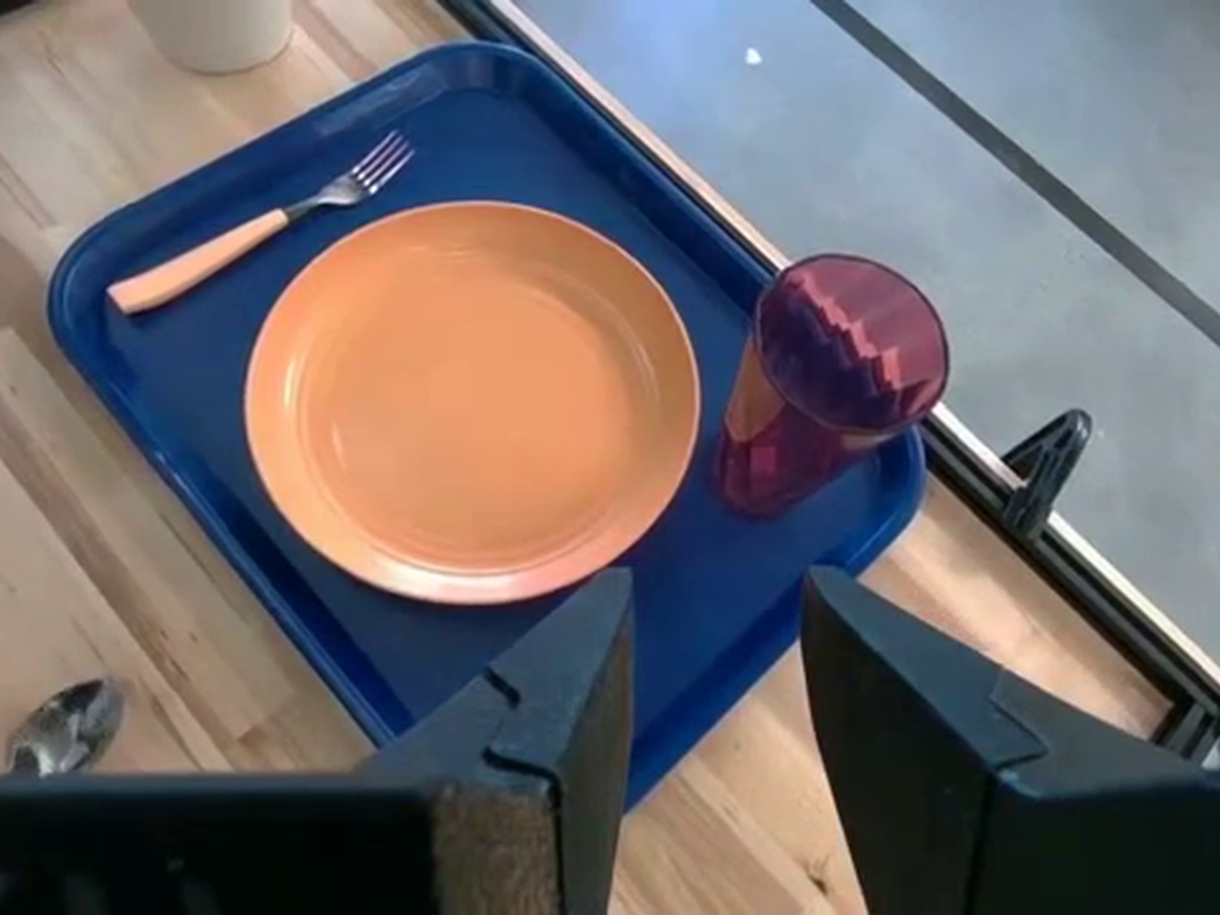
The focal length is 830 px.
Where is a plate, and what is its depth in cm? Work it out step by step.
Location: (471, 397)
Endpoints: (245, 402), (697, 402)
Span in pixels = 697 − 245 = 452 px
Actual span ≈ 24.8 cm
Distance from the camera = focal length × actual span / span in pixels = 830 × 24.8 / 452 = 45.5 cm
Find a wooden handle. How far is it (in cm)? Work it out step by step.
Location: (138, 293)
Endpoints: (117, 304), (285, 225)
Span in pixels = √((285 − 117)² + (304 − 225)²) = 186 px
Actual span ≈ 10.6 cm
Distance from the camera = focal length × actual span / span in pixels = 830 × 10.6 / 186 = 47.3 cm
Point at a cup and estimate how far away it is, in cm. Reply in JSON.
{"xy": [845, 364], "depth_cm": 35.9}
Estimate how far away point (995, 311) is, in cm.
172.8
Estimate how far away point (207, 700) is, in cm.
41.6
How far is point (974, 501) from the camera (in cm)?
51.7
